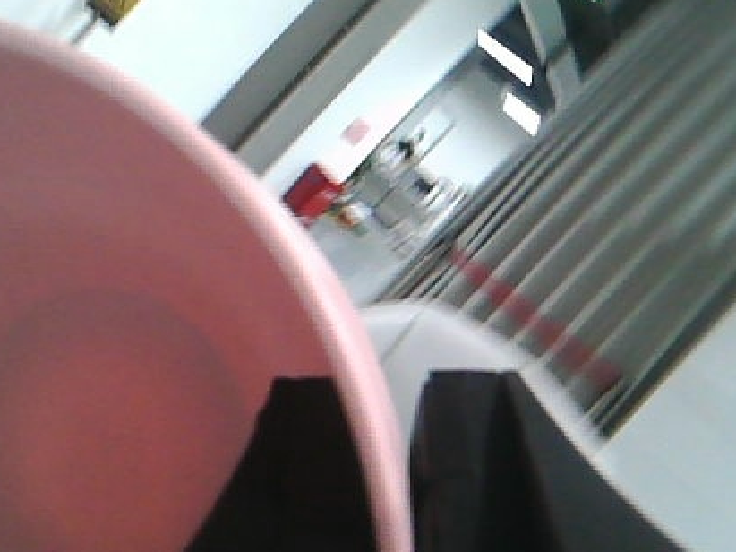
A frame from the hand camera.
What depth would a depth sensor at the camera report for point (369, 543)?
1) 92 millimetres
2) 156 millimetres
3) 267 millimetres
Answer:
1) 92 millimetres
From the camera, how far is point (290, 461)?
1) 37 millimetres
2) 61 millimetres
3) 102 millimetres
Answer:
3) 102 millimetres
Calculate the distance from point (290, 461) to point (144, 404).
1) 226 millimetres
2) 35 millimetres
3) 122 millimetres
4) 66 millimetres
Answer:
4) 66 millimetres
distance camera point (437, 404)
1) 240 millimetres
2) 110 millimetres
Answer:
2) 110 millimetres
Tell me the distance from the viewpoint to point (188, 438).
1) 274 millimetres
2) 93 millimetres
3) 160 millimetres
Answer:
3) 160 millimetres
Can you tell if point (686, 481) is closer to the camera than point (640, 533)?
1) Yes
2) No
Answer:
2) No
From this vantage point, how far off is point (144, 404)?
1) 60 millimetres
2) 160 millimetres
3) 98 millimetres
Answer:
2) 160 millimetres
Distance between point (188, 438) and point (686, 481) please
1) 1589 millimetres
2) 2986 millimetres
Answer:
2) 2986 millimetres
